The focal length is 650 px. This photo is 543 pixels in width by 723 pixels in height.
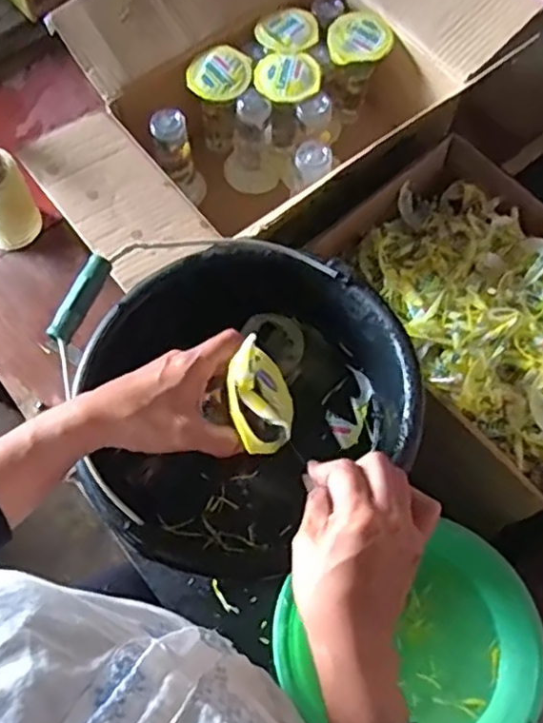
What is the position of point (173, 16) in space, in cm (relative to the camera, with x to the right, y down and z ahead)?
(-11.4, -39.6, 76.5)

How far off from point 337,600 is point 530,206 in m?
0.501

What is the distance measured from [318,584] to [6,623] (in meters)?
0.205

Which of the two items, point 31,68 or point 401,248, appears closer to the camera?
point 401,248

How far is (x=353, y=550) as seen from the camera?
0.385 m

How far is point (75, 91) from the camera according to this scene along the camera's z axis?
91.4 cm

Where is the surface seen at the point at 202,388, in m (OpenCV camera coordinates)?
(-0.049, 0.020, 0.449)

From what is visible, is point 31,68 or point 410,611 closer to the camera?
point 410,611

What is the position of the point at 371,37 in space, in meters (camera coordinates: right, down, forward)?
(0.114, -0.377, 0.792)

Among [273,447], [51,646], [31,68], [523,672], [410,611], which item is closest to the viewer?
[51,646]

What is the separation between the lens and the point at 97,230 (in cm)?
66.5

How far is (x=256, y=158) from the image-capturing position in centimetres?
82.6

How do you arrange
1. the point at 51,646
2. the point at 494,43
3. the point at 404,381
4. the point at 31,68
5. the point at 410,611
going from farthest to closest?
the point at 31,68 > the point at 494,43 > the point at 410,611 > the point at 404,381 > the point at 51,646

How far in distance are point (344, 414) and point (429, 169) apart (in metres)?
0.317

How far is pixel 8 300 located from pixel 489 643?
26.53 inches

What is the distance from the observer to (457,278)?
0.652 metres

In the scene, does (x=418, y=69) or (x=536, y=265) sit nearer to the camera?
(x=536, y=265)

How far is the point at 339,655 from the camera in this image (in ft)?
1.230

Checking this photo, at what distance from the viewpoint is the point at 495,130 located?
956 mm

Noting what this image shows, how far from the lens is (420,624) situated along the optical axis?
643 millimetres

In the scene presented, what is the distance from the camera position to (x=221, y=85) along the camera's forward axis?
30.49 inches

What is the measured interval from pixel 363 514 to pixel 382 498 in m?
0.022

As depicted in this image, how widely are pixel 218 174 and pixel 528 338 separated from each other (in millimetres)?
443
